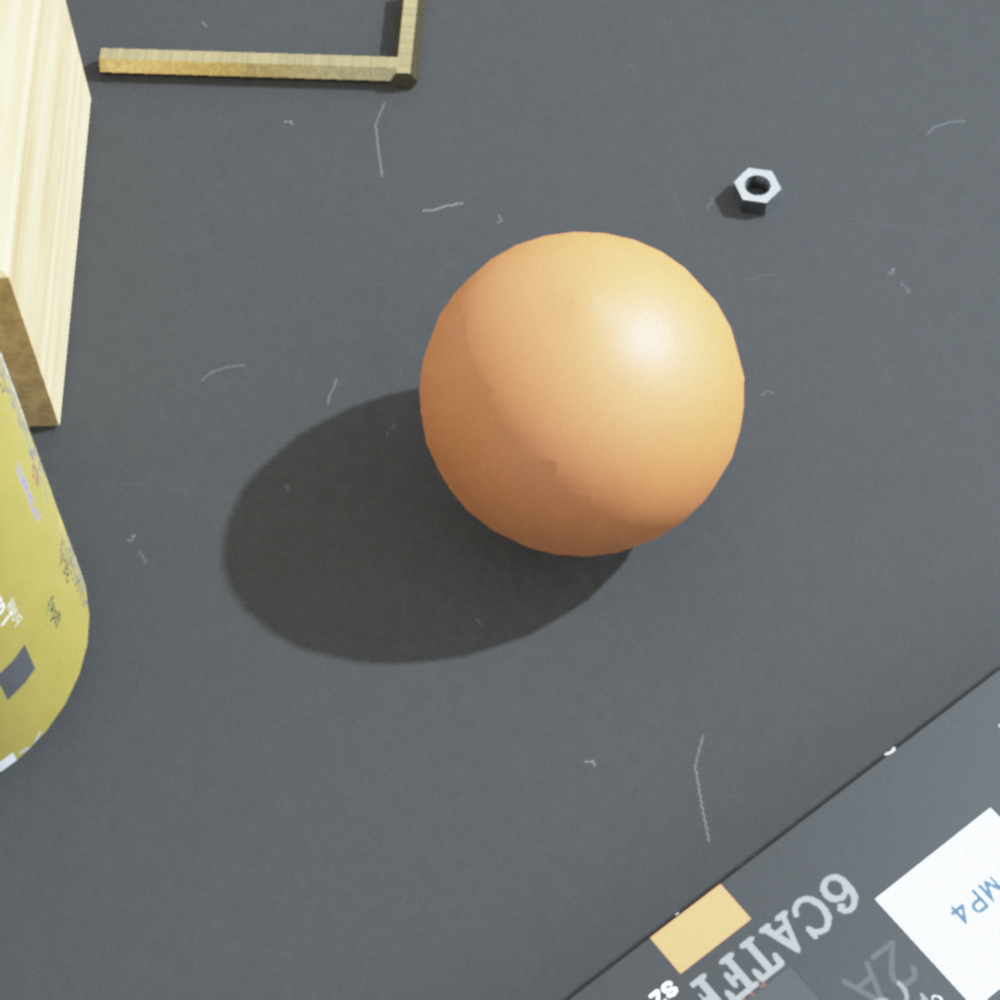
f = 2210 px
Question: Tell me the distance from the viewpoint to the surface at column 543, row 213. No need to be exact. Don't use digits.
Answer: fifty-two centimetres

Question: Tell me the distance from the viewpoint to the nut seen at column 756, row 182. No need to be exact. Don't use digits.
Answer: fifty-two centimetres

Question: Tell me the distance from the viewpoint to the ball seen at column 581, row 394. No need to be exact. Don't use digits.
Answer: forty-two centimetres

